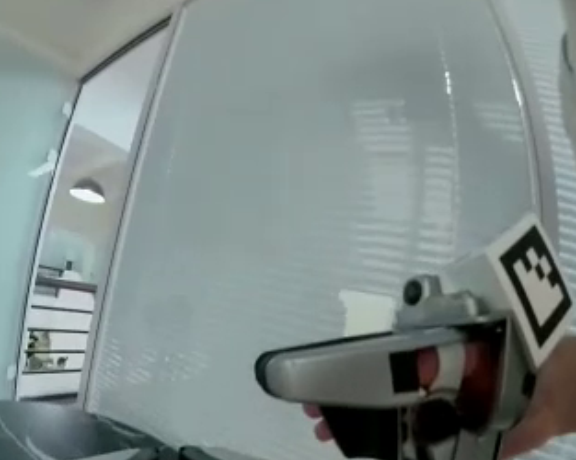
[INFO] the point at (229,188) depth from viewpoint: 75.0 cm
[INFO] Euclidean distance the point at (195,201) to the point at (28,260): 130.8 cm
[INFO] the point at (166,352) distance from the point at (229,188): 47.4 cm
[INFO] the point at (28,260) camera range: 116.9 cm
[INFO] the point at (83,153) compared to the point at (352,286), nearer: the point at (352,286)
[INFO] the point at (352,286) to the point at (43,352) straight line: 221.7 cm
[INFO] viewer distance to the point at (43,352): 138.4 cm
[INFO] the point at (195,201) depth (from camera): 77.6 cm
